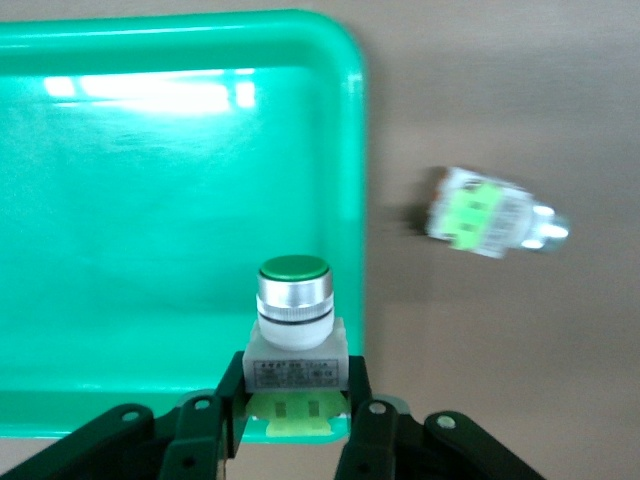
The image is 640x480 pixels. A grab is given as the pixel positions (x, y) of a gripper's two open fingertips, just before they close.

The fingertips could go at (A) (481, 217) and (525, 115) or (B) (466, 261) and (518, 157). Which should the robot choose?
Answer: B

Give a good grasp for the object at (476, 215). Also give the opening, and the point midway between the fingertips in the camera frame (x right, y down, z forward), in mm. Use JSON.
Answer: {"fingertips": [[470, 258], [514, 159]], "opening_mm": 59, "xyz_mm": [92, -18, 212]}

